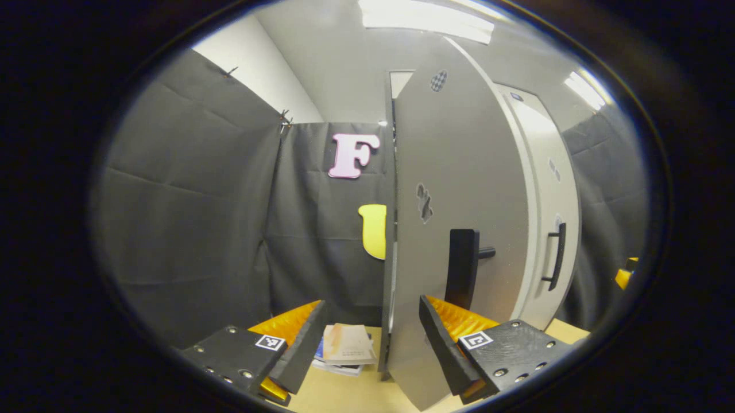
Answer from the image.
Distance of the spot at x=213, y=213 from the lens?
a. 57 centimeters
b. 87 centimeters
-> a
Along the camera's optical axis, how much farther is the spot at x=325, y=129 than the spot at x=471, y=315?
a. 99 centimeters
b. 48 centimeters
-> a
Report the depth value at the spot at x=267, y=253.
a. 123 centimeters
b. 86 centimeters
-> b
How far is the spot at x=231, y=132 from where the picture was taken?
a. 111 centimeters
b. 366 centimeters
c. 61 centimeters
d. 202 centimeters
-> c
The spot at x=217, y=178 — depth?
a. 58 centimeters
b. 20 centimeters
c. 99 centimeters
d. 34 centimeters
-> a
